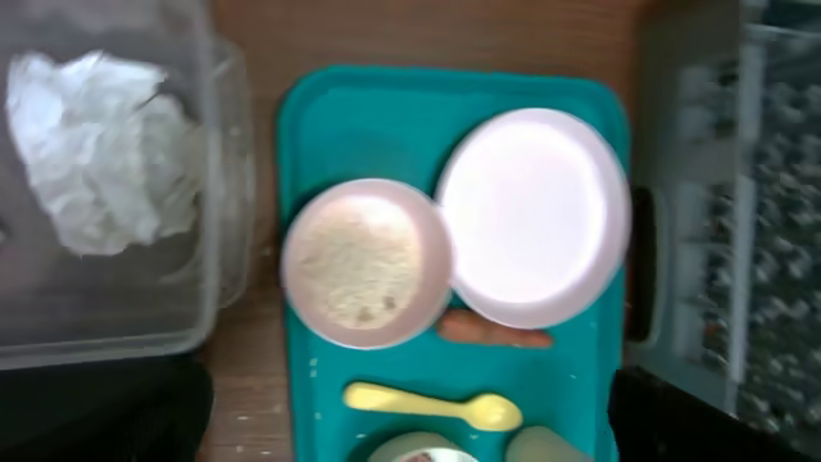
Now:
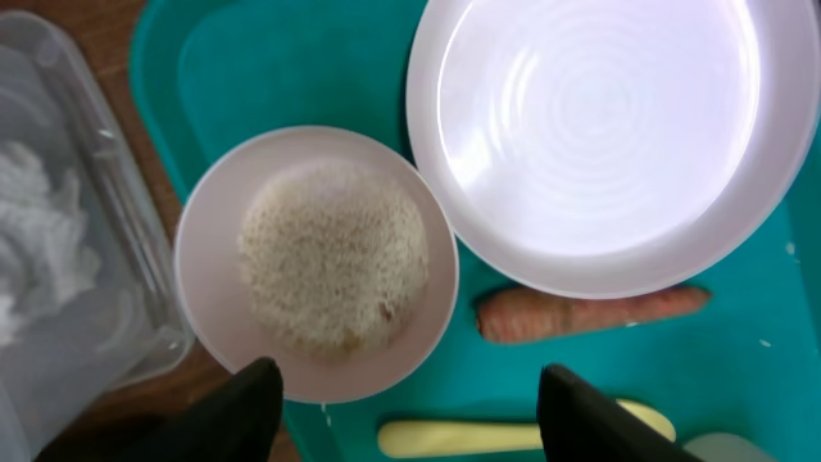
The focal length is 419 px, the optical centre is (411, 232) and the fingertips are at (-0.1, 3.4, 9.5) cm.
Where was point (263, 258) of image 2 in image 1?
[318, 247]
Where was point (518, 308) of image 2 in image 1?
[465, 320]
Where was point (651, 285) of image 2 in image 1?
[531, 325]
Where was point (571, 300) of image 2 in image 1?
[491, 323]
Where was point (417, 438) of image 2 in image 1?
[373, 396]
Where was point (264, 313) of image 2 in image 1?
[309, 284]
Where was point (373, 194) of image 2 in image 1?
[400, 230]
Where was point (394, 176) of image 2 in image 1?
[421, 223]
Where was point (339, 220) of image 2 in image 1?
[376, 238]
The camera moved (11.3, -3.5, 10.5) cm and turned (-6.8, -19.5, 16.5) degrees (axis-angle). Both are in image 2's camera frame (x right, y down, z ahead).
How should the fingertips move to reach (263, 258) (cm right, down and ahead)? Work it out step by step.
Same point in image 1: (318, 247)
Lens distortion: small
With the camera's turn undone = (318, 247) rotated by (6.8, 19.5, -16.5) degrees = (461, 203)
Parallax in x = 461 - 263 = 198 px
Pixels from centre = 461 - 411 = 50 px
Depth = (focal length * move right - pixels from centre * move ahead) / parallax = (419 * 11.3 - 50 * 10.5) / 198 = (4734.7 - 525) / 198 = 4209.7 / 198 = 21.3 cm
Right of the camera = (x - centre x) * depth / focal length = (263 - 411) * 21.3 / 419 = -7.5 cm
Down from the camera = (y - centre y) * depth / focal length = (258 - 232) * 21.3 / 419 = 1.3 cm
Offset = (right, down, depth) - fingertips = (-7.5, 1.3, 21.3) - (-0.1, 3.4, 9.5) = (-7.4, -2.1, 11.8) cm
Between the fingers? no
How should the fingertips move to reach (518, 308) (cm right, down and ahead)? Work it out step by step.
Same point in image 1: (465, 320)
Lens distortion: small
With the camera's turn undone = (465, 320) rotated by (6.8, 19.5, -16.5) degrees = (638, 234)
Parallax in x = 638 - 518 = 120 px
Pixels from centre = 638 - 411 = 227 px
Depth = (focal length * move right - pixels from centre * move ahead) / parallax = (419 * 11.3 - 227 * 10.5) / 120 = (4734.7 - 2383.5) / 120 = 2351.2 / 120 = 19.6 cm
Right of the camera = (x - centre x) * depth / focal length = (518 - 411) * 19.6 / 419 = 5.0 cm
Down from the camera = (y - centre y) * depth / focal length = (308 - 232) * 19.6 / 419 = 3.6 cm
Offset = (right, down, depth) - fingertips = (5.0, 3.6, 19.6) - (-0.1, 3.4, 9.5) = (5.1, 0.2, 10.1) cm
Between the fingers? no
